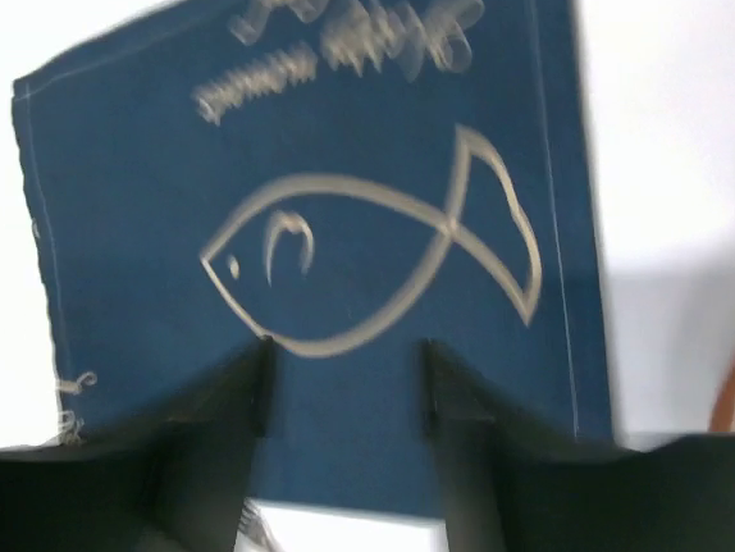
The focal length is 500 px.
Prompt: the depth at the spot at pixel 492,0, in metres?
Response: Roughly 0.258 metres from the viewpoint.

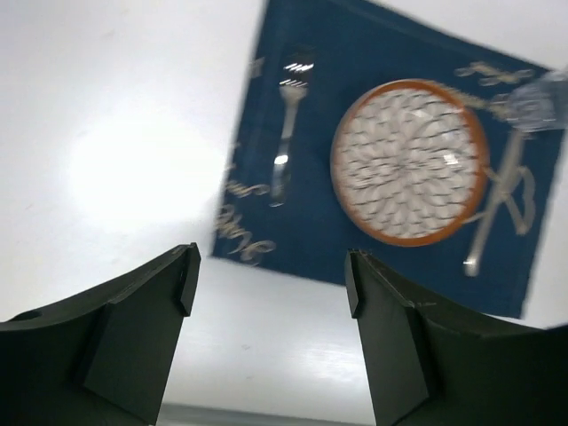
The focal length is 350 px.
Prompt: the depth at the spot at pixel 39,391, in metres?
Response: Roughly 0.062 metres from the viewpoint.

